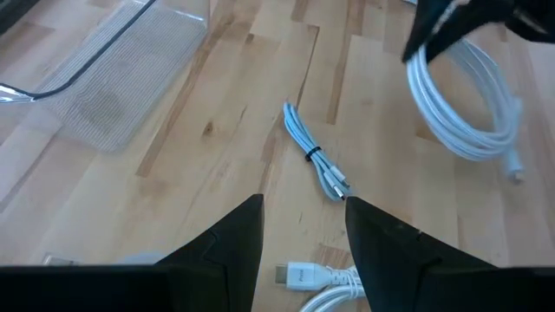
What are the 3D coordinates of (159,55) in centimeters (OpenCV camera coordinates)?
(-14.3, -12.2, 33.2)

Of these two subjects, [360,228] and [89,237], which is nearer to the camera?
[360,228]

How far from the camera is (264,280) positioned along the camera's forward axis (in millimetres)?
229

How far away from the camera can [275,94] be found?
319 mm

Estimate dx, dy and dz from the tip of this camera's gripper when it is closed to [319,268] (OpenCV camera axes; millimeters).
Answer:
(21, 66, 107)

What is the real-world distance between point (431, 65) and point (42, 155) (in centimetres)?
44.8

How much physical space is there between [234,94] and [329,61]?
0.128 metres

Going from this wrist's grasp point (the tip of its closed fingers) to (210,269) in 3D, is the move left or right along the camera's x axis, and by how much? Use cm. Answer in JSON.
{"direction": "left", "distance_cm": 2.4}

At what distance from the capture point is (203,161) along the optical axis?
27.4 cm

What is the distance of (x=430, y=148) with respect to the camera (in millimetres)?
300

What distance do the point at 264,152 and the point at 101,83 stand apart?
0.200 m

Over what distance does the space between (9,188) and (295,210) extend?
0.255 m

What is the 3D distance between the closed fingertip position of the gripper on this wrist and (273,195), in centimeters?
15.5

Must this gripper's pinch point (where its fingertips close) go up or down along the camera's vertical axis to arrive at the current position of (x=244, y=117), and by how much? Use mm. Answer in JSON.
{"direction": "up", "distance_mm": 63}

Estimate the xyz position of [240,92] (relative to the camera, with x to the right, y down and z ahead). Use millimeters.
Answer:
(-44, -75, 316)

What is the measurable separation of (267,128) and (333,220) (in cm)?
11.5

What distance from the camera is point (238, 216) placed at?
86 millimetres

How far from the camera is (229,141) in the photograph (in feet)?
0.939

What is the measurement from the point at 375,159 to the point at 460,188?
0.088 metres

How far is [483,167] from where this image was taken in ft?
0.964

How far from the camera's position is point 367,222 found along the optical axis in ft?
0.278

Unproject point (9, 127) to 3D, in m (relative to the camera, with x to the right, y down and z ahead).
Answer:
(-0.266, -0.030, 0.274)

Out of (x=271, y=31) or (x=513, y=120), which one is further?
(x=271, y=31)

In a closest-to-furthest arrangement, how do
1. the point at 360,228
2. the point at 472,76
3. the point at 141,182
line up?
the point at 360,228 → the point at 141,182 → the point at 472,76

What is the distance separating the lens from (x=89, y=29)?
0.345 m

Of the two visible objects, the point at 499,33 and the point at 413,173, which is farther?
the point at 499,33

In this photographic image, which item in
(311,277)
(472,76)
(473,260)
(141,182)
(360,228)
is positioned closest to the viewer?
(473,260)
